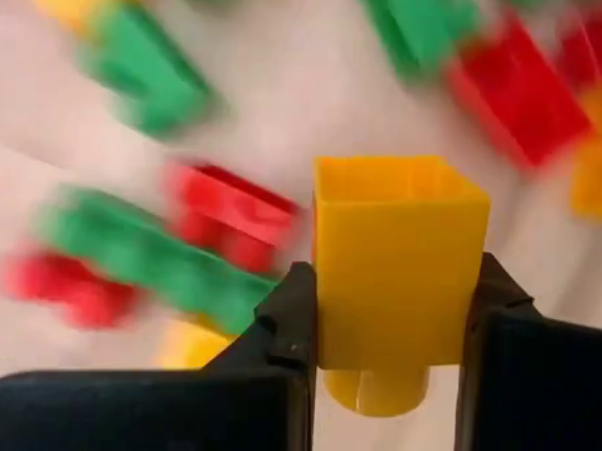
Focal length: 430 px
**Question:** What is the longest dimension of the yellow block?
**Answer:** 0.064m

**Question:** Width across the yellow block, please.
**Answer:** 0.032m

